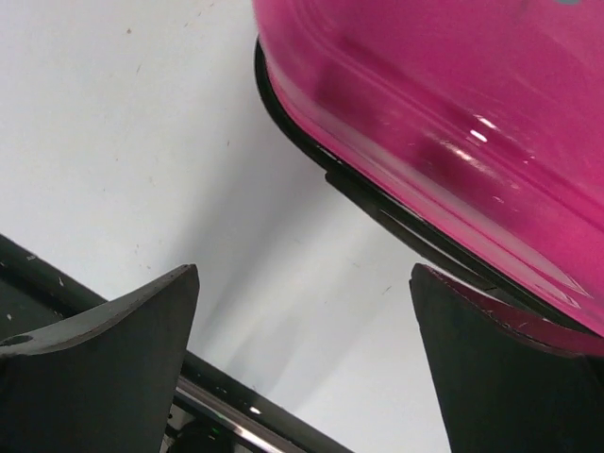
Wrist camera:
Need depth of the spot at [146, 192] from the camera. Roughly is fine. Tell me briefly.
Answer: The spot at [146, 192] has a depth from the camera of 39cm.
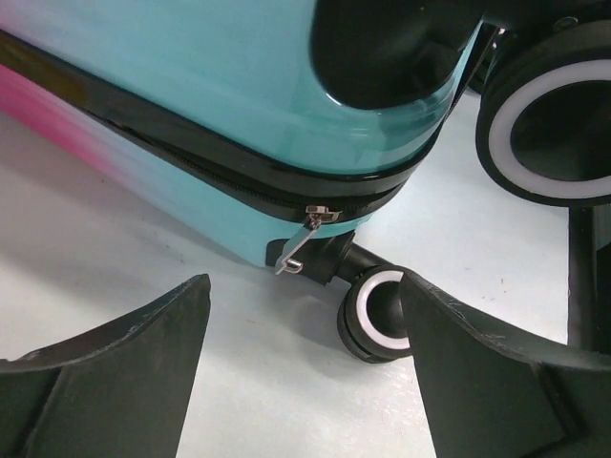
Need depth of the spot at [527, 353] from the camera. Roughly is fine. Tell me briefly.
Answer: The spot at [527, 353] has a depth from the camera of 7cm.
